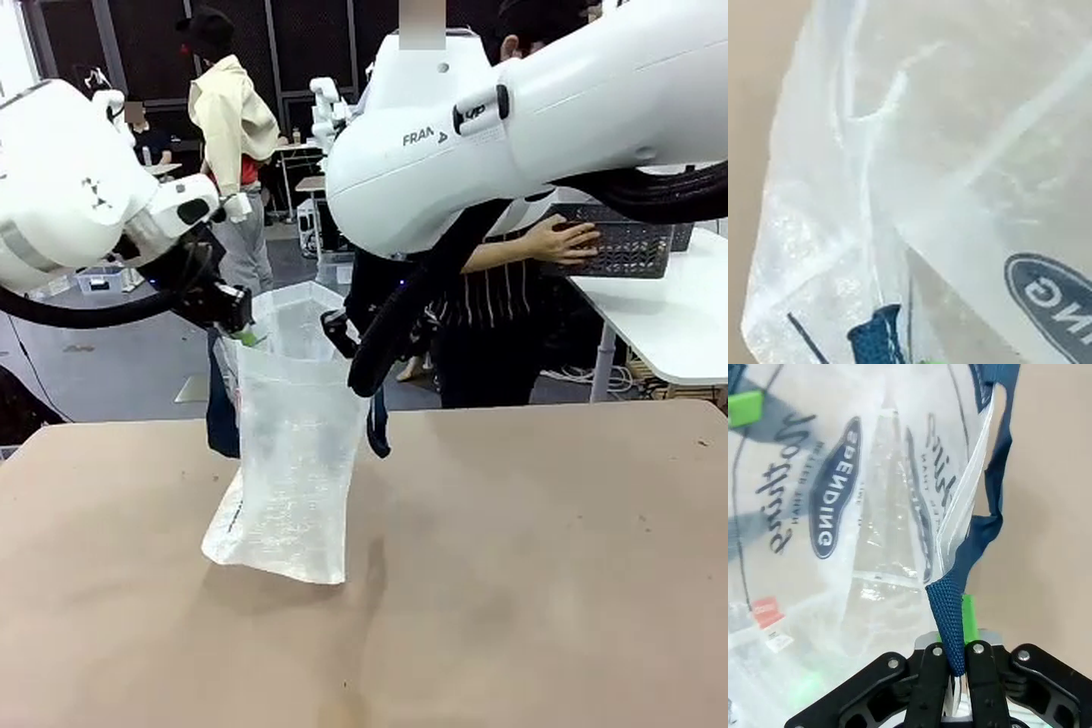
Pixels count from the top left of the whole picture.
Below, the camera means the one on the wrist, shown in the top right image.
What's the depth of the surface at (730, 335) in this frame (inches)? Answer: Approx. 14.7 in.
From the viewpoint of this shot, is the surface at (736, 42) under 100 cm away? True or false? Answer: True.
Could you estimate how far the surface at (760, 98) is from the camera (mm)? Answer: Approx. 407 mm.
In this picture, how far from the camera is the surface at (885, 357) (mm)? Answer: Approx. 124 mm.
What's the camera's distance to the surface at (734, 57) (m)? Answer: Approx. 0.410 m.
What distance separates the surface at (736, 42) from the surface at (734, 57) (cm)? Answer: Approx. 1.0 cm.
